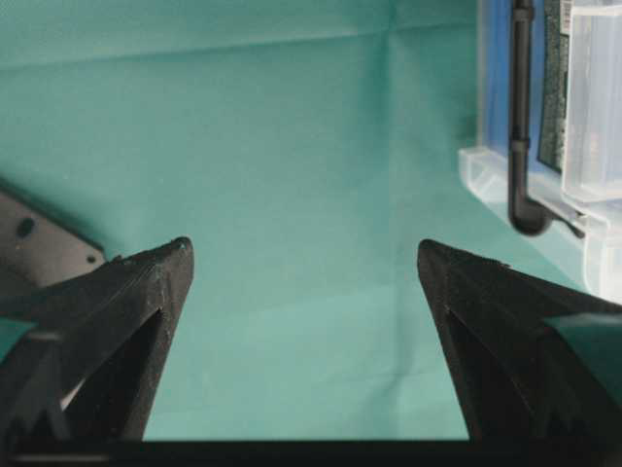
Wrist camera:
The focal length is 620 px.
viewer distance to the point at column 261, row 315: 17 in
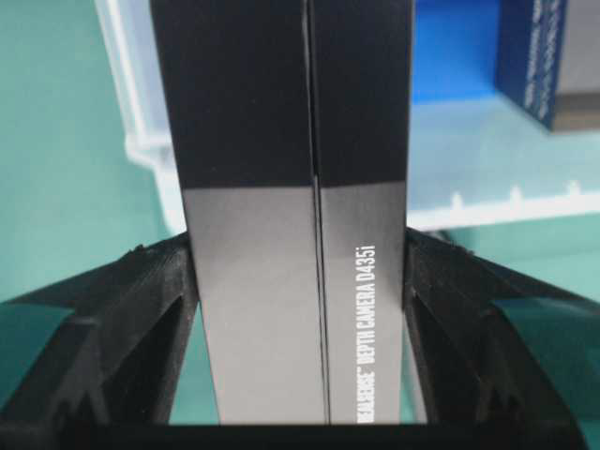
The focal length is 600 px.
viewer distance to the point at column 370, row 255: 6 in
